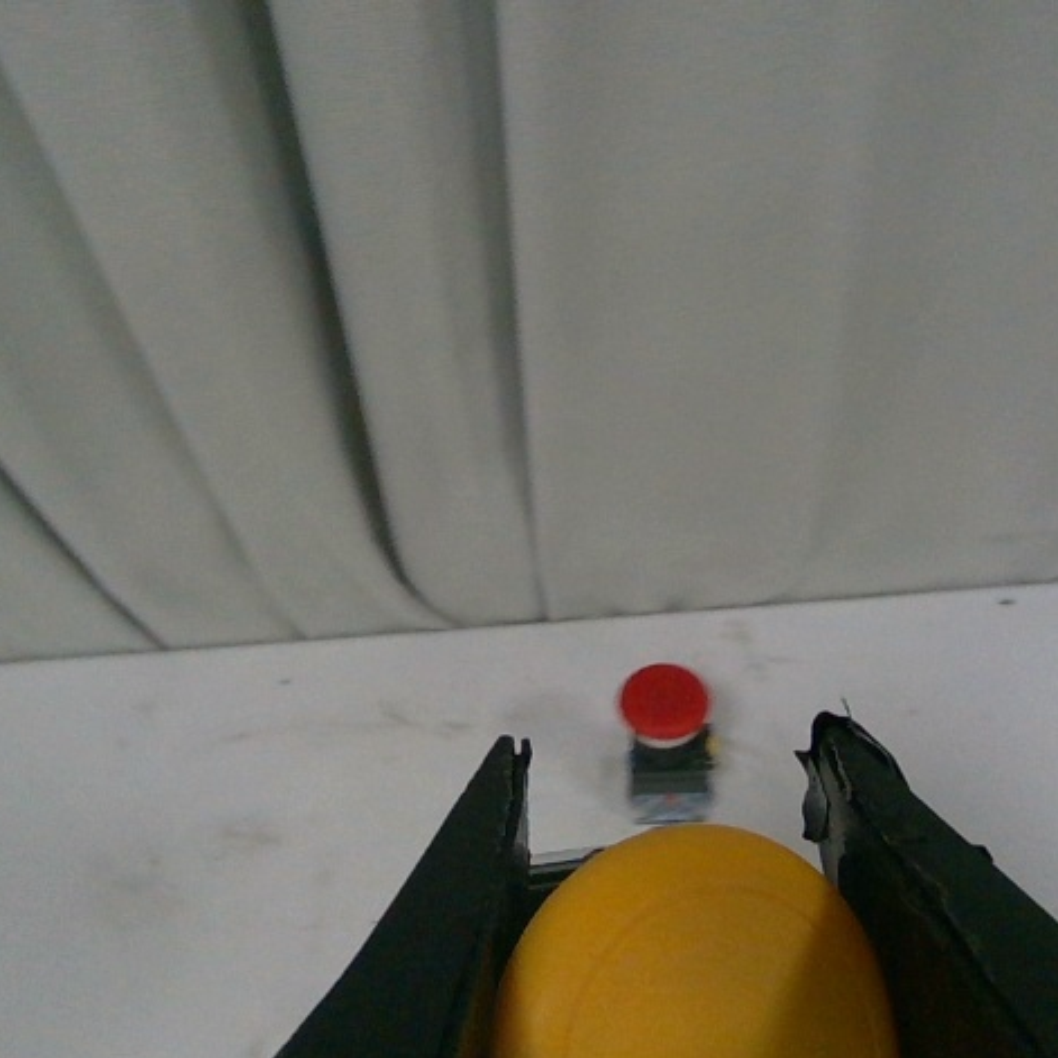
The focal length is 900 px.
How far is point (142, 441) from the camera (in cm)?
39.5
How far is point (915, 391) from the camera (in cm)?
37.5
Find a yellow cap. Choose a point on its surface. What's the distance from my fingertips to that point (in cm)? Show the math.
Where the fingertips would meet: pixel (631, 750), depth ≈ 10.0 cm
Yellow cap: pixel (695, 962), depth ≈ 7.3 cm
Ahead = object depth - fingertip depth = 7.3 - 10.0 = -2.7 cm
Right of the fingertips ≈ 0.3 cm
Down from the fingertips ≈ 1.2 cm
Straight-line distance = √(ahead² + right² + down²) = √((-2.7)² + 0.3² + 1.2²) = 3.0 cm
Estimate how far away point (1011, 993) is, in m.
0.062
